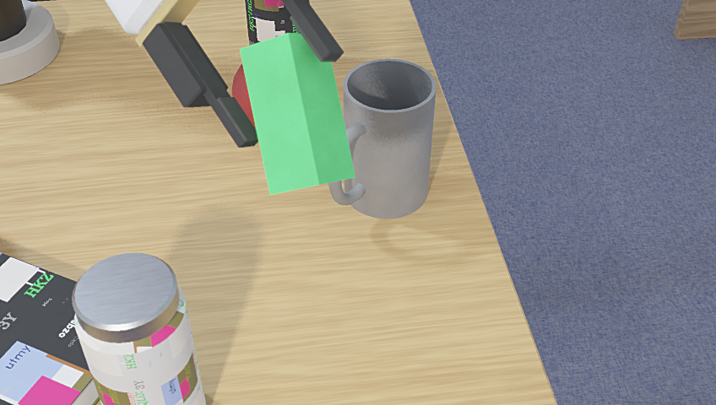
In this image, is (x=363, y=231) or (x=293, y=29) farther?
(x=293, y=29)

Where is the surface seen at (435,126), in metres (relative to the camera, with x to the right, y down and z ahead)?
(0.071, -0.069, 0.791)

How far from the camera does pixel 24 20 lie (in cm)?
84.9

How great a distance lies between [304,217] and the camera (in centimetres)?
70.3

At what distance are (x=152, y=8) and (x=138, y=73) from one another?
17.32 inches

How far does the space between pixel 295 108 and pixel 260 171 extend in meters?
0.36

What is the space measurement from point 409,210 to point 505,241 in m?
1.24

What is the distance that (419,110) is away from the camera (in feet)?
2.09

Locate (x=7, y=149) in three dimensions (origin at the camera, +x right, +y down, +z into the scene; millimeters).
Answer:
(-312, -47, 764)

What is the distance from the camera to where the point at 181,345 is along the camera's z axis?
0.49 metres

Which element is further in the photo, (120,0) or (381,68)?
(381,68)

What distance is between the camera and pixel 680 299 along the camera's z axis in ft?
5.87

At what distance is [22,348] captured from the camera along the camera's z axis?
57.3 cm

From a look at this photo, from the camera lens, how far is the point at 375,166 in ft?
2.18

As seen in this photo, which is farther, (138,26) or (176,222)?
(176,222)

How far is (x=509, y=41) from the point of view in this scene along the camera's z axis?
8.239ft

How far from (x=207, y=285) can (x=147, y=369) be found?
0.17 metres
